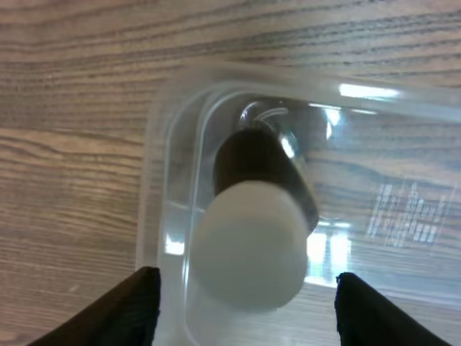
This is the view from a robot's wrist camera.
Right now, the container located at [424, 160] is 13.5 centimetres from the gripper tips.
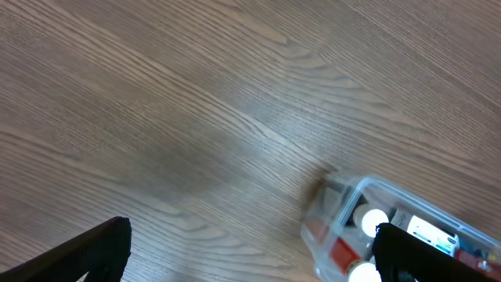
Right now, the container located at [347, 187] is 31.7 centimetres from the gripper tips.
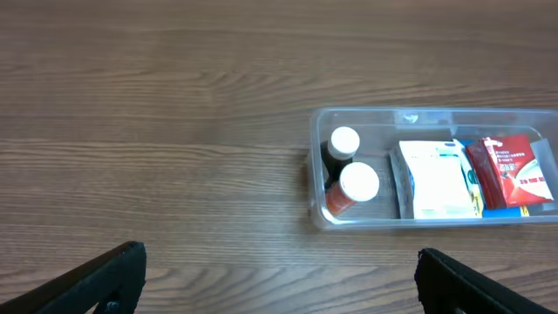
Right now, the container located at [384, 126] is 29.7 centimetres from the gripper tips.
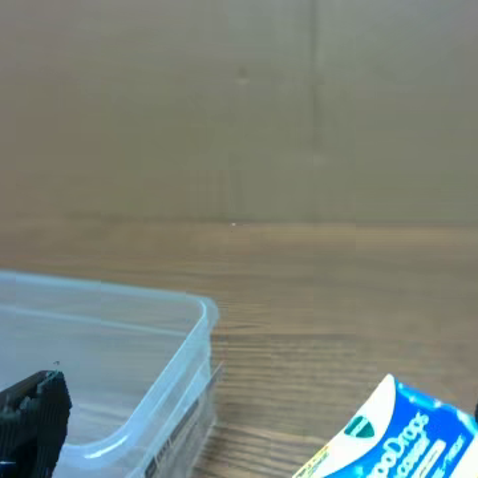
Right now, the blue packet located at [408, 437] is 20.8 centimetres from the gripper tips.
